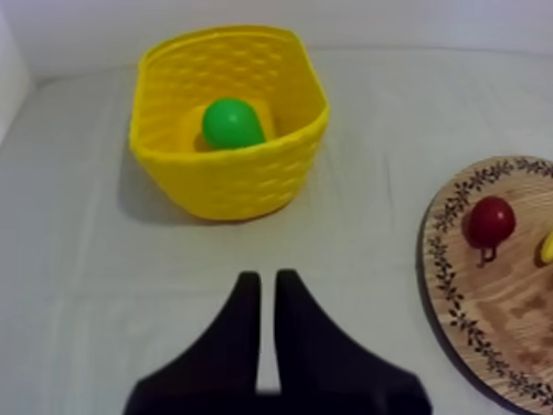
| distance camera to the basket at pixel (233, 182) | 15.8 inches |
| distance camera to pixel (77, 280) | 17.3 inches |
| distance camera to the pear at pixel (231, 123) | 18.8 inches |
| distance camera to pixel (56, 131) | 23.7 inches |
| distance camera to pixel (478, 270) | 16.1 inches |
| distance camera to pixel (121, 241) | 18.5 inches |
